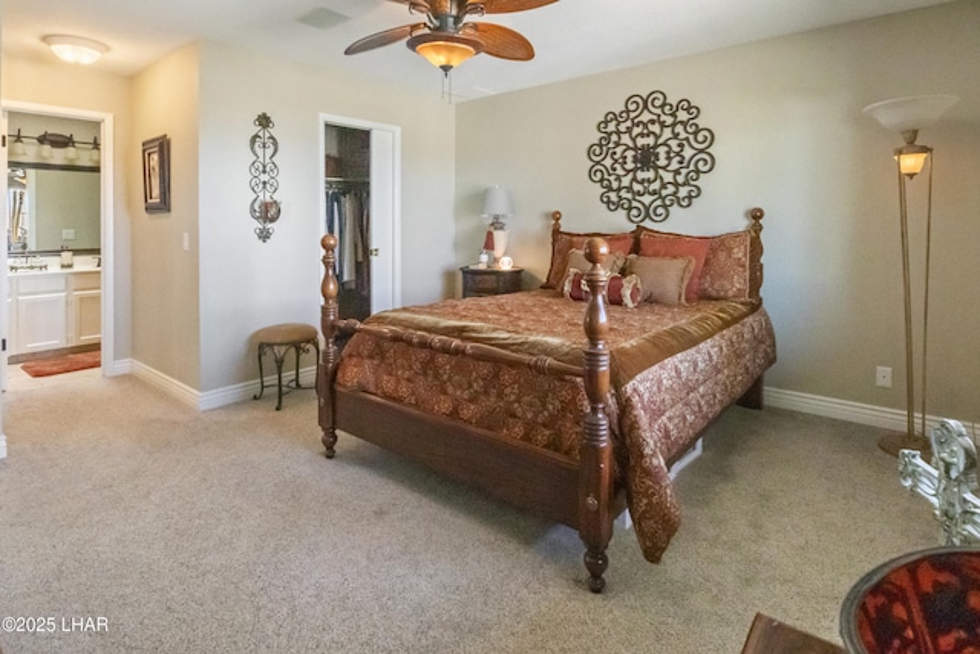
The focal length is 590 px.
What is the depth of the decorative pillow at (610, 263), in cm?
384.3
